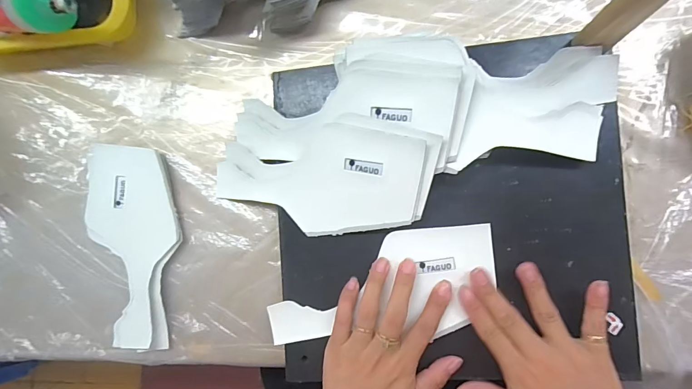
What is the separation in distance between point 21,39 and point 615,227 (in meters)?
0.610

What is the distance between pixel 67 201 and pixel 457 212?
41.4 cm

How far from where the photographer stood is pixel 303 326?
33.9cm

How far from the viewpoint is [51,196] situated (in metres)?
0.403

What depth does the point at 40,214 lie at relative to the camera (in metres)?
0.408

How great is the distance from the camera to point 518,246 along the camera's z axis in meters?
0.317

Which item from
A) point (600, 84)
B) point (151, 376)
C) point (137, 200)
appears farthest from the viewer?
point (151, 376)

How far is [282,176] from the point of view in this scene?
1.140ft

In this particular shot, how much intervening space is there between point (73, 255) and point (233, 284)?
0.184 meters

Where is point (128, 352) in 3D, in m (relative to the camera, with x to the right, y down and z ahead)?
(-0.231, 0.168, 0.385)

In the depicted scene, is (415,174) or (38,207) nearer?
(415,174)

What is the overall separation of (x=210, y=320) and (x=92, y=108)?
269 millimetres

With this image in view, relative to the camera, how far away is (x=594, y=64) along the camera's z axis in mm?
294

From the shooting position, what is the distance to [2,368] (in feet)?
3.585

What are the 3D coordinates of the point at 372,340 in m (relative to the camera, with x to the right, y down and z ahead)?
(0.023, 0.125, 0.311)

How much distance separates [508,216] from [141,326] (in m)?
0.376

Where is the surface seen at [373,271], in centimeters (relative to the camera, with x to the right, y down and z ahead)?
(2.4, 6.9, 32.5)

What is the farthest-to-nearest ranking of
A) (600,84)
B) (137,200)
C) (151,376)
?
(151,376), (137,200), (600,84)

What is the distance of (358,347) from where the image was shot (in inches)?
12.25

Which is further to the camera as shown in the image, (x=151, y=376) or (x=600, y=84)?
(x=151, y=376)

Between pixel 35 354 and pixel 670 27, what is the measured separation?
2.329 feet

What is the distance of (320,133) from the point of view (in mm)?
327

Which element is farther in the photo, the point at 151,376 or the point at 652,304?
the point at 151,376
